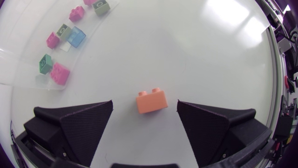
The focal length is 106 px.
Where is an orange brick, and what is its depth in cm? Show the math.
Position in the image: (152, 101)
Edge pixels: (136, 104), (165, 97)
Apparent span = √((165 - 136)² + (104 - 97)²) = 30 px
Real span ≈ 3.1 cm
Depth = focal length · real span / apparent span = 106 · 3.1 / 30 = 11.0 cm
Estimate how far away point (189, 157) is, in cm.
11.3
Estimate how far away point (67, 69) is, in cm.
16.4
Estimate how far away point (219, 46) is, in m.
0.15
